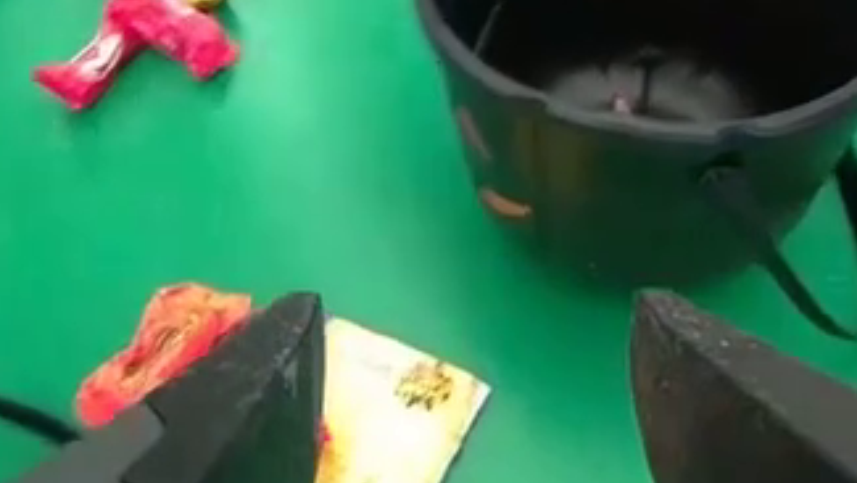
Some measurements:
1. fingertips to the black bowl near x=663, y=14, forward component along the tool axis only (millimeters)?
Close to 318 mm.
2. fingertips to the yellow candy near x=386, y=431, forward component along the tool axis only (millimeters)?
Close to 189 mm.
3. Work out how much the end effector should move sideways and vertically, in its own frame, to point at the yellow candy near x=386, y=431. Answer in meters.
The gripper should go 0.014 m to the left and 0.153 m down.
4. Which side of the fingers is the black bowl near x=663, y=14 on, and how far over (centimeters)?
11.7 cm to the right, roughly.
